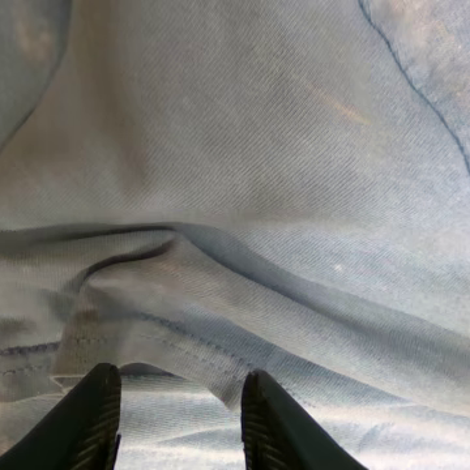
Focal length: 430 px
<question>pointing at the cloth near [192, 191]: required horizontal and vertical move</question>
<answer>Right: 3 millimeters, up: 36 millimeters.</answer>
<question>Along the gripper's pointing direction, how far is the fingertip plane from the cloth?</question>
<answer>29 millimeters.</answer>
